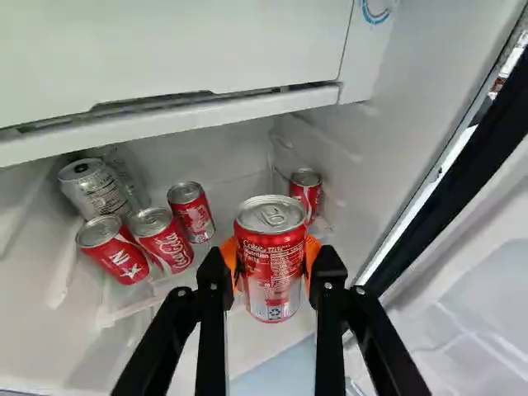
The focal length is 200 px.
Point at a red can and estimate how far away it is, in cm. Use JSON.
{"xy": [190, 211], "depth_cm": 29.6}
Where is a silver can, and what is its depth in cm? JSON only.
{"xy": [95, 187], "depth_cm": 25.5}
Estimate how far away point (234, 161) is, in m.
0.51
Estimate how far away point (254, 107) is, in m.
0.18
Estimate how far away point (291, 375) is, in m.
0.53
